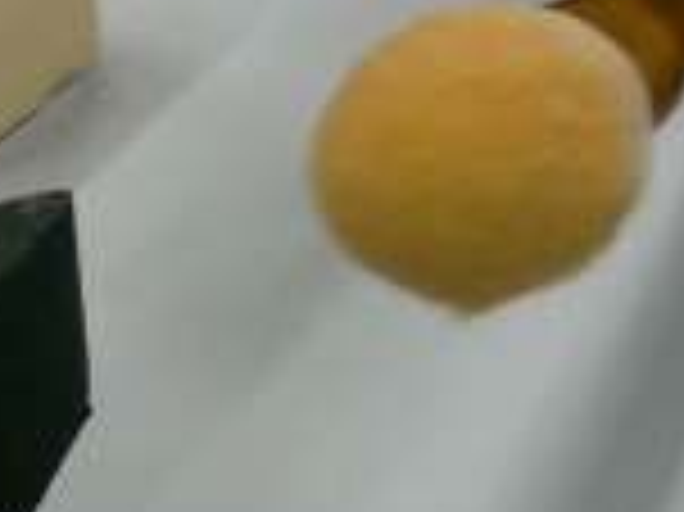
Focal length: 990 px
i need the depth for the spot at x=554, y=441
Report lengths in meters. Approx. 0.255 m
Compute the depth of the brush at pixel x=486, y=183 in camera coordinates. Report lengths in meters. Approx. 0.137 m
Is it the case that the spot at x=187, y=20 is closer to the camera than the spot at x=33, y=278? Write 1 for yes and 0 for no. 0
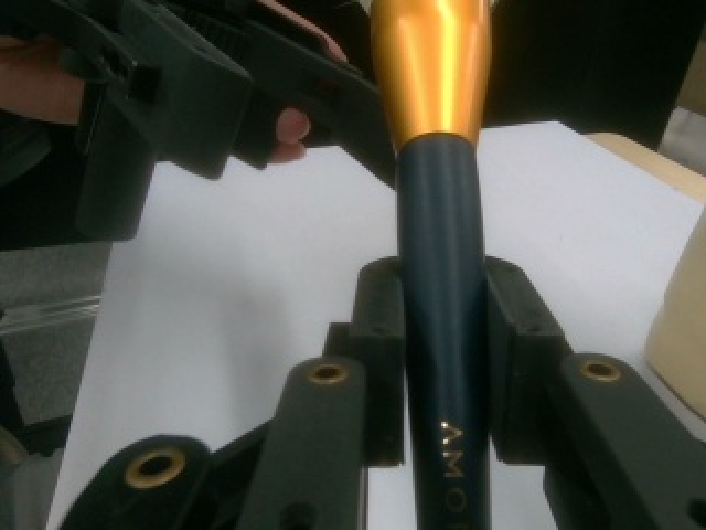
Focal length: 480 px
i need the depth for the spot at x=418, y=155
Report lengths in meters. Approx. 0.088 m
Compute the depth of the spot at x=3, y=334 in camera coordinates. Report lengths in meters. Approx. 1.236 m
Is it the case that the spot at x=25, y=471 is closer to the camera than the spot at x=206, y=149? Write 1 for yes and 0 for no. 0
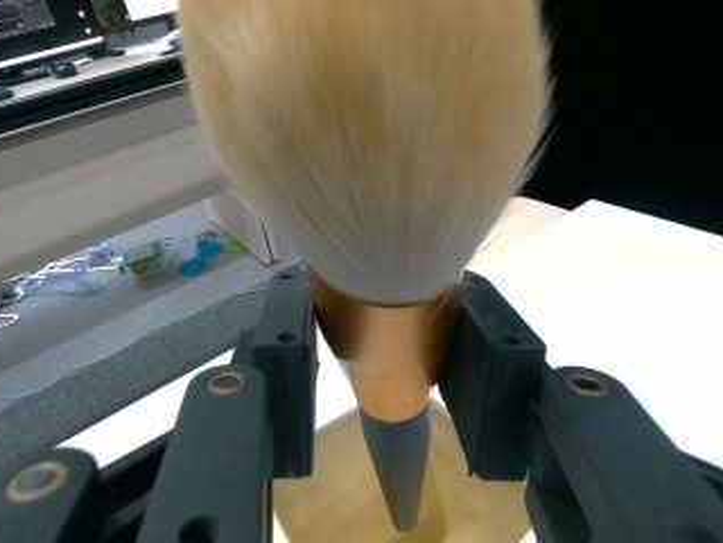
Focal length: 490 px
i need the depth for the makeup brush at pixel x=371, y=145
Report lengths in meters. Approx. 0.059 m
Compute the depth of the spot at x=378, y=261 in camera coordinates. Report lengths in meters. Approx. 0.072 m
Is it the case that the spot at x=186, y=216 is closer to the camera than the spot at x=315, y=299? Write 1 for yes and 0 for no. 0
